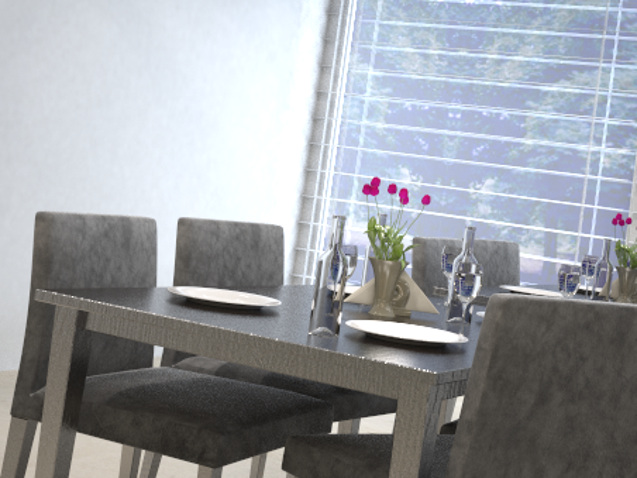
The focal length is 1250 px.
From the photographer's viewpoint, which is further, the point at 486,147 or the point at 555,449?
the point at 486,147

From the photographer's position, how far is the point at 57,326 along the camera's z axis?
2.23 m

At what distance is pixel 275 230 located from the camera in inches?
125

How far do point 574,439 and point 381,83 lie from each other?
15.5ft

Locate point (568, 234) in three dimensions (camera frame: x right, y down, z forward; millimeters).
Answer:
(1210, -21, 5996)

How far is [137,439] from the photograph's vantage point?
88.4 inches

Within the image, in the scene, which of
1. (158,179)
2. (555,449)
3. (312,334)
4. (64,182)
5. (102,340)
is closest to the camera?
(555,449)

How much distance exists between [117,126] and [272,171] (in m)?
1.25

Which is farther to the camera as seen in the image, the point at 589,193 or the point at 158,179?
the point at 589,193

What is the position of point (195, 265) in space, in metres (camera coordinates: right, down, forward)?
(-0.28, 0.06, 2.92)

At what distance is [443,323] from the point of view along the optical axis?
254cm

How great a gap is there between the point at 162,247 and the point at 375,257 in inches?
126

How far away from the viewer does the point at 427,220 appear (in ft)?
20.9

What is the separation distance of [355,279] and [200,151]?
1.24 metres

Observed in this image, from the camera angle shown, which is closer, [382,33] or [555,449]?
[555,449]

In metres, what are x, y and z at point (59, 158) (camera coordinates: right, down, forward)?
(-1.03, -0.32, 5.00)

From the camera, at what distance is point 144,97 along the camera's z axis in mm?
5394

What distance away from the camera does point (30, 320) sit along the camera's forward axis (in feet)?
7.83

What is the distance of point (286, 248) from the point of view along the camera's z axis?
658 cm

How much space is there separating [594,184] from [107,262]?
3837 mm

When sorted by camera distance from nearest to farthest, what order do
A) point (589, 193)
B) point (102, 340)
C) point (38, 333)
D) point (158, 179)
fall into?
point (38, 333)
point (102, 340)
point (158, 179)
point (589, 193)

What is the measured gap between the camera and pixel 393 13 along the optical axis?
21.3 feet

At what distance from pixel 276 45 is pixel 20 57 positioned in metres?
1.77
